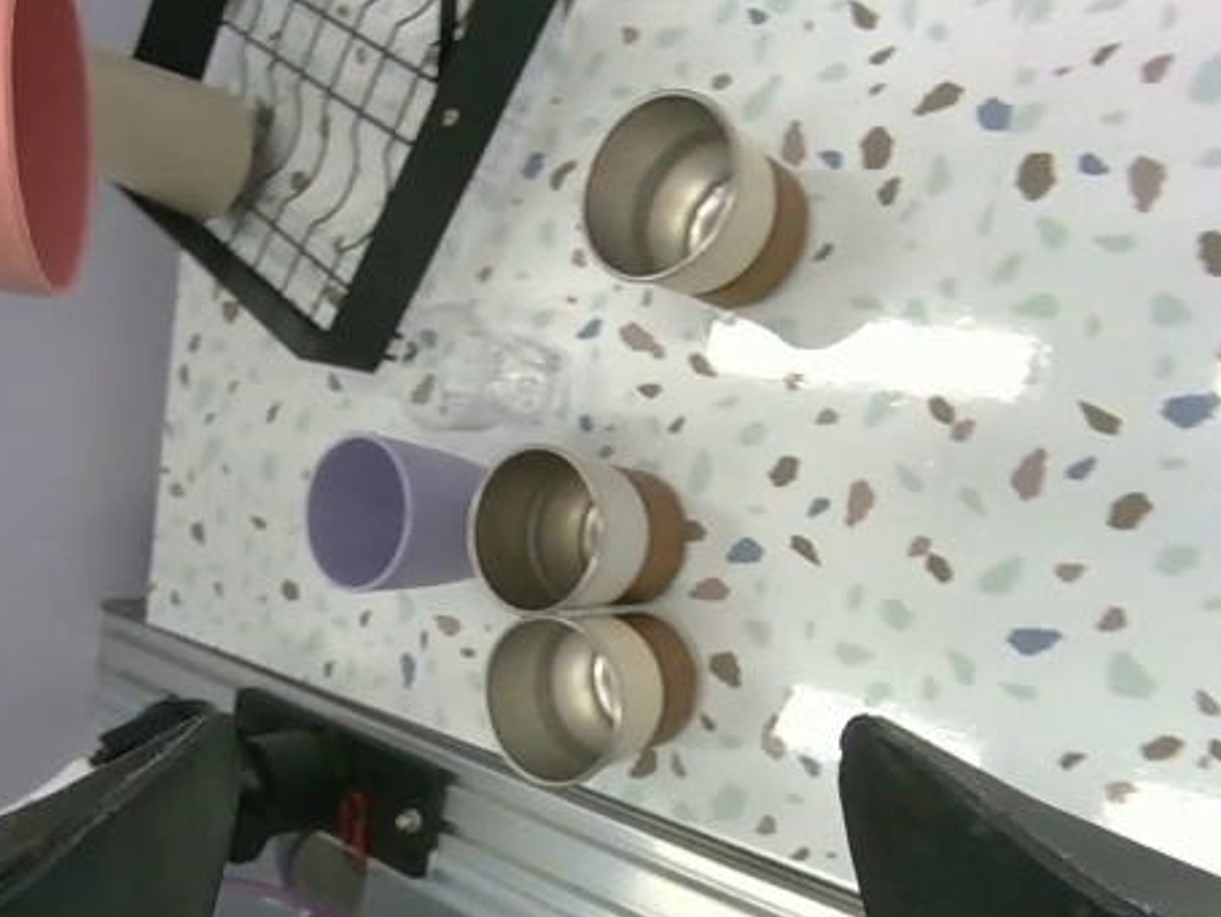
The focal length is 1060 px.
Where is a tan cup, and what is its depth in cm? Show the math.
Location: (178, 122)
Endpoints: (142, 194), (183, 77)
Apparent span = √((183 − 142)² + (194 − 77)²) = 124 px
True span ≈ 7.7 cm
Depth = focal length × true span ÷ apparent span = 1060 × 7.7 ÷ 124 = 65.8 cm
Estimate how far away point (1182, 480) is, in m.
0.391
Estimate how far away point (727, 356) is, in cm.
50.8
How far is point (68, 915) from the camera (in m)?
0.098
